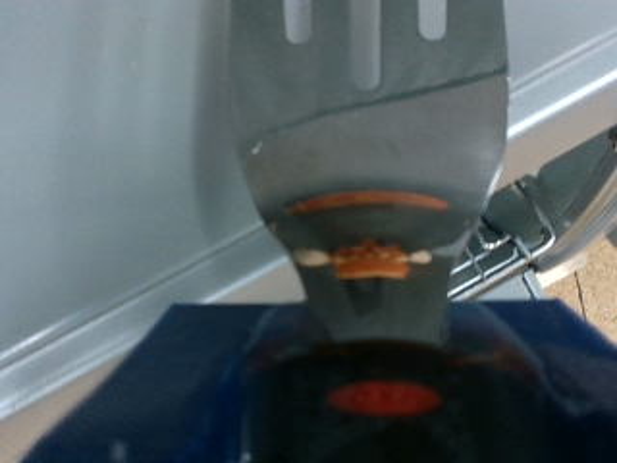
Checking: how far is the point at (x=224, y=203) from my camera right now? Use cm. 13.2 cm
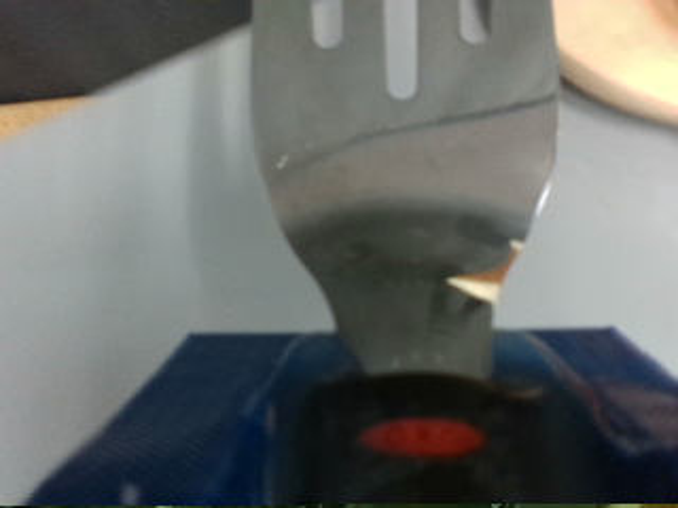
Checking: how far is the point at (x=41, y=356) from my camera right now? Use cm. 15.3 cm
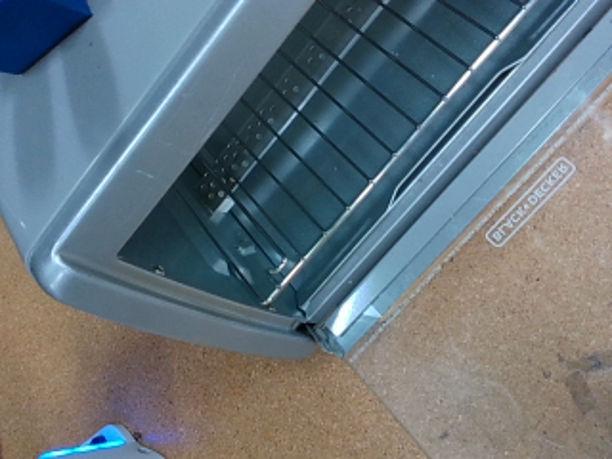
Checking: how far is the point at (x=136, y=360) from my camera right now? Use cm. 53.3 cm
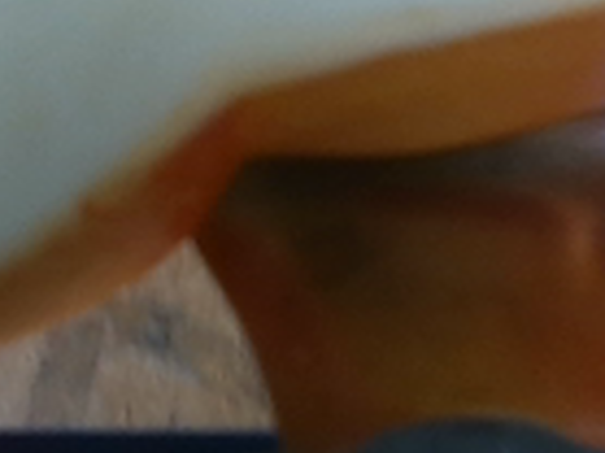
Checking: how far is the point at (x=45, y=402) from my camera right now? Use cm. 25.7 cm
